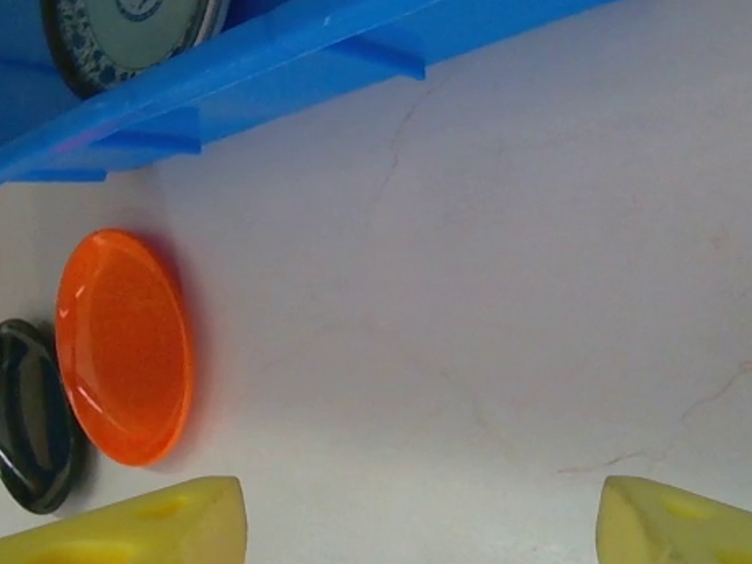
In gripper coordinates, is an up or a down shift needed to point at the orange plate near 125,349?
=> down
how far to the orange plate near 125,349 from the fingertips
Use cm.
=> around 37.5cm
